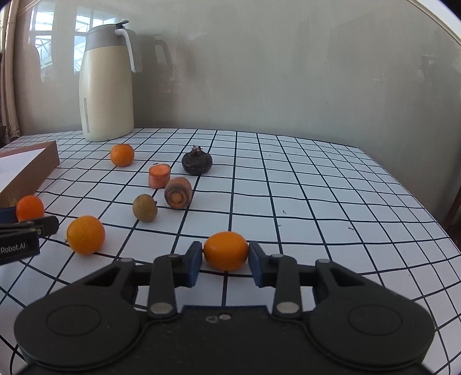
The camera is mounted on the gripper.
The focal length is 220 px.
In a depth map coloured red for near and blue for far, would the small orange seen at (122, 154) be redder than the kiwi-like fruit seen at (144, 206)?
No.
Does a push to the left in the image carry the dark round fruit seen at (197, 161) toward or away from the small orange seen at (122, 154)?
Toward.
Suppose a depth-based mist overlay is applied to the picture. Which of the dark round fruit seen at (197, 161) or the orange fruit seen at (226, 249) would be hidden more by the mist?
The dark round fruit.
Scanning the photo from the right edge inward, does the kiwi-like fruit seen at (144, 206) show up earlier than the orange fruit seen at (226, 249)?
No.
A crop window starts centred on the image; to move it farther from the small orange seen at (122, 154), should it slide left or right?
Right.
